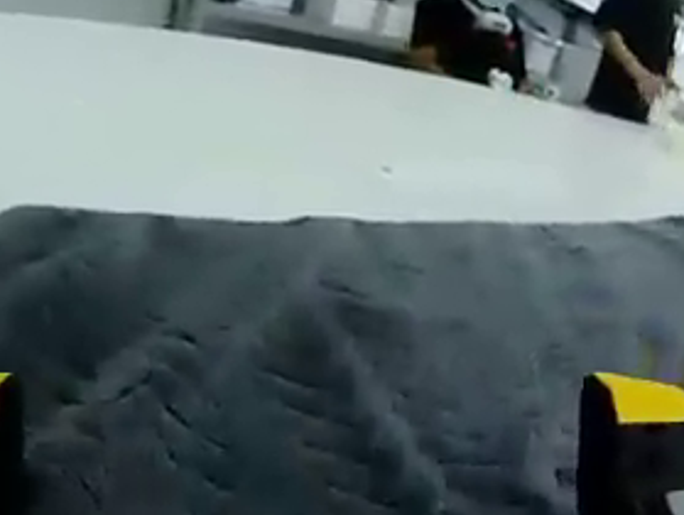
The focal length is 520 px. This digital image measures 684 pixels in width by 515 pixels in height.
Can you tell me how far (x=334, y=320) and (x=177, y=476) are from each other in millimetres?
112

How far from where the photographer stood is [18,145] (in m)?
0.304

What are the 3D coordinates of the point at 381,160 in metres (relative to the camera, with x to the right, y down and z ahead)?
(0.037, -0.090, 0.478)

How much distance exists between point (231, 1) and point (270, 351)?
2.134 metres

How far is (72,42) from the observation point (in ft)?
1.954

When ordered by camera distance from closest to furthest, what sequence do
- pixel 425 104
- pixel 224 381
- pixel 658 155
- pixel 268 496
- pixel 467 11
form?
1. pixel 268 496
2. pixel 224 381
3. pixel 425 104
4. pixel 658 155
5. pixel 467 11

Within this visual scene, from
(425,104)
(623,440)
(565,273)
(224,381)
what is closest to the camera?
(623,440)

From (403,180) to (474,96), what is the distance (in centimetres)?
65.1

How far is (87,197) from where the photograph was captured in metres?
0.276

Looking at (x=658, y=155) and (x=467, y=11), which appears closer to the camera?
(x=658, y=155)

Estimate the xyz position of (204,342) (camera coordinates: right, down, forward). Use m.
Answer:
(-0.054, 0.035, 0.204)

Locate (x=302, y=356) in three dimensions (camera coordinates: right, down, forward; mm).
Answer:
(-16, 42, 216)

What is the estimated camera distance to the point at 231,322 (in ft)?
0.722

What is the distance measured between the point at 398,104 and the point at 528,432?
60.9 centimetres

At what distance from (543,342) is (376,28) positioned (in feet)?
7.475

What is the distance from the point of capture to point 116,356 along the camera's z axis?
0.596 feet

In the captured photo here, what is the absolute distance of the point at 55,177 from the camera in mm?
286

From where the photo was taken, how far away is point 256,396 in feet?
0.621

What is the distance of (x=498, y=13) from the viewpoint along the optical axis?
5.836 feet

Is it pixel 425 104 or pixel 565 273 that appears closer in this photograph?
pixel 565 273

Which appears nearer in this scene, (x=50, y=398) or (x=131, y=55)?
(x=50, y=398)

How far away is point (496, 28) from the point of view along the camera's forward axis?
178.2 cm

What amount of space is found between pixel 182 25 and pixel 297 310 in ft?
7.775
